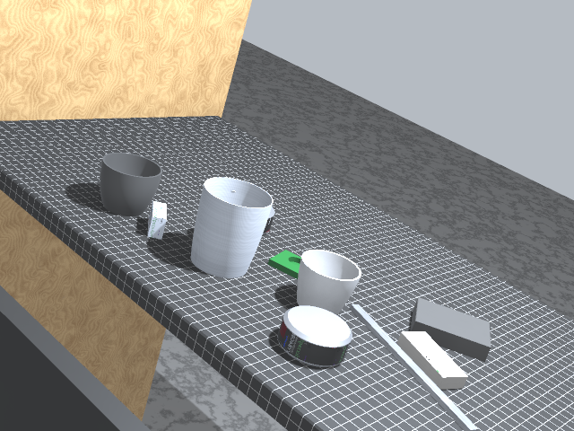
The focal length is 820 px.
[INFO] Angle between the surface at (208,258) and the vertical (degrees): 7 deg
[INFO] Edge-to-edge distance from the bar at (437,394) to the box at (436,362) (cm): 0.4 cm
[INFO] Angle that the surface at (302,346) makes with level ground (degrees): 90 deg
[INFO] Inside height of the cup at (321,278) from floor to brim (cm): 5.3 cm
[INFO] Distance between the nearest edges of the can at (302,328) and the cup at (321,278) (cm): 3.2 cm
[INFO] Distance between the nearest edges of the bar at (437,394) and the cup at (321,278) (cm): 1.6 cm
